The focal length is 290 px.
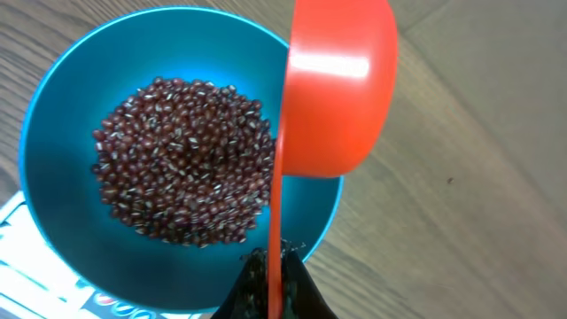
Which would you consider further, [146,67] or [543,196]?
[543,196]

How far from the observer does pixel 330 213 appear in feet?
0.57

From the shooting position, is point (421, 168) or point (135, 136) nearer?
point (135, 136)

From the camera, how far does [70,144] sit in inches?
6.32

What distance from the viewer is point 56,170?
0.15m

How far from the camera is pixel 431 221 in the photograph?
0.33 m

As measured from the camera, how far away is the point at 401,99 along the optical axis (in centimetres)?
34.2

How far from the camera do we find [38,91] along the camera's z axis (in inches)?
5.17

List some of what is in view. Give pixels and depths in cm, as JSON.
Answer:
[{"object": "red-orange scoop", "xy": [341, 89], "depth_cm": 9.1}, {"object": "bowl", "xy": [53, 151], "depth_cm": 14.6}, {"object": "beans", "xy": [187, 159], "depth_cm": 19.3}]

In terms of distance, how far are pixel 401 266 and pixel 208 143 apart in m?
0.25

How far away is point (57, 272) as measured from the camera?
0.634ft

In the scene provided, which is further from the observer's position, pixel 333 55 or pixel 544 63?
pixel 544 63

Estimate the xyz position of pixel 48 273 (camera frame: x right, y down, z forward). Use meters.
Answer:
(-0.157, 0.078, 0.192)

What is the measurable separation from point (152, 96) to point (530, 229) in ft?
1.62

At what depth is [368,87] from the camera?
3.63 inches

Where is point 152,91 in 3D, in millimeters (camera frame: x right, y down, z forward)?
(-89, -46, 198)

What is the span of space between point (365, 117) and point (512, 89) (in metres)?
0.34

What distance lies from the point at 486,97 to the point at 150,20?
0.38 metres
